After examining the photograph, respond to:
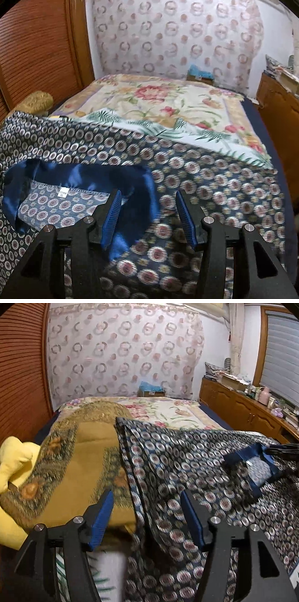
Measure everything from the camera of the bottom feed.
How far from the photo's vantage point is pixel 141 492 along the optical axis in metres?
0.149

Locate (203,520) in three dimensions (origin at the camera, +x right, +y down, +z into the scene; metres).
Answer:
(0.033, 0.040, 0.074)

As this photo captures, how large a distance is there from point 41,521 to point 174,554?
144 mm

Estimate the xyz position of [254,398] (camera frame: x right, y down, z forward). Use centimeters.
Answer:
(138.4, -71.8, 139.4)

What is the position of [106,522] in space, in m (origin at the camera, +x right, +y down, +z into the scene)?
(-0.029, 0.047, 0.085)

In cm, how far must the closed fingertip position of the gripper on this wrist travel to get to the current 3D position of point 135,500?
2.0

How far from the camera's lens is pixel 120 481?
6.36 inches

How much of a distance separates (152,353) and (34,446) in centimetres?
189.1

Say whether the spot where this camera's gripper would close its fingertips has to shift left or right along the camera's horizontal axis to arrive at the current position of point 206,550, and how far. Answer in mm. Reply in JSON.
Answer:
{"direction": "right", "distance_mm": 34}

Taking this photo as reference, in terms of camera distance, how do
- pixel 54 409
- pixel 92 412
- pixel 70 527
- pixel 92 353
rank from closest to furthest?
pixel 70 527 → pixel 92 412 → pixel 92 353 → pixel 54 409

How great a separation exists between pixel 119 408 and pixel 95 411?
0.059 metres

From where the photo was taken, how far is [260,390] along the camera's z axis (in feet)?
4.206

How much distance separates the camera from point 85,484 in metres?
0.159

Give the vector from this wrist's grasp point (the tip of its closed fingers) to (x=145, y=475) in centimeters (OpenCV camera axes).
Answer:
(-0.1, -1.3, 4.0)

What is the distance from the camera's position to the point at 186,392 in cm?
209.6

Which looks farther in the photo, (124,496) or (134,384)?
(134,384)

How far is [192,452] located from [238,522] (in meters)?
0.161

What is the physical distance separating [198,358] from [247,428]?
1.284m

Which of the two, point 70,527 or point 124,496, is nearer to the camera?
point 70,527

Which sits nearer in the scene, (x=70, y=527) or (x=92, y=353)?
(x=70, y=527)

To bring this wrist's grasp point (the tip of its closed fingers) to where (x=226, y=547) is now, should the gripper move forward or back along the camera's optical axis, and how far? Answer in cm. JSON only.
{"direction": "back", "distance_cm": 7.9}

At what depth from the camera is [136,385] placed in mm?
1885

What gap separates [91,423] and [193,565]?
0.266 meters

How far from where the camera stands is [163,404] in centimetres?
128.9

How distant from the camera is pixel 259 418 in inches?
46.10

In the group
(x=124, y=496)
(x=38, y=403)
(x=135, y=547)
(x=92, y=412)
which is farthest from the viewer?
(x=38, y=403)

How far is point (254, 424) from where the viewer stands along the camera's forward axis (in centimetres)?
124.9
